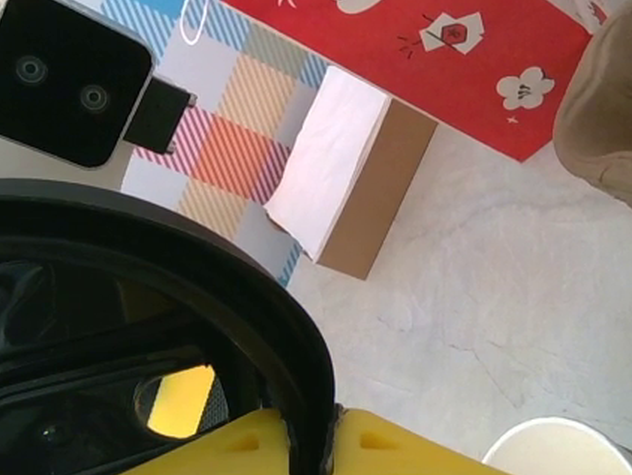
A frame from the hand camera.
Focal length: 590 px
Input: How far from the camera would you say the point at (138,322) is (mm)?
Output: 97 mm.
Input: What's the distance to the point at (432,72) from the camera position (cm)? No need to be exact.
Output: 39 cm.
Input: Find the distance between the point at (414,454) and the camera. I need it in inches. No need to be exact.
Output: 3 in.
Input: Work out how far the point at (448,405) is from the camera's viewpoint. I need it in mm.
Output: 449 mm.
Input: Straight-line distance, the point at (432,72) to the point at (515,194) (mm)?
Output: 128 mm.
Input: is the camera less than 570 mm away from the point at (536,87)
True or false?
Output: True.
